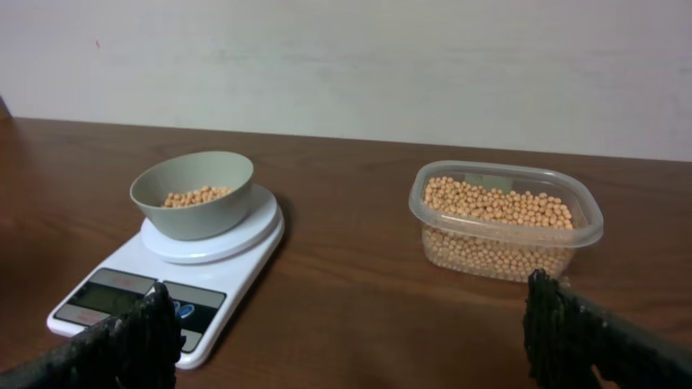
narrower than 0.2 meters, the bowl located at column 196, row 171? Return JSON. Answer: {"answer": true}
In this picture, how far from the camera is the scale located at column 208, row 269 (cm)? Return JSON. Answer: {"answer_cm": 32.7}
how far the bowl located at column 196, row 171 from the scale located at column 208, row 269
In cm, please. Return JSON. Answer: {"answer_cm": 13.1}
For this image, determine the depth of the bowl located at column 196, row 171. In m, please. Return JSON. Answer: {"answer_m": 0.405}
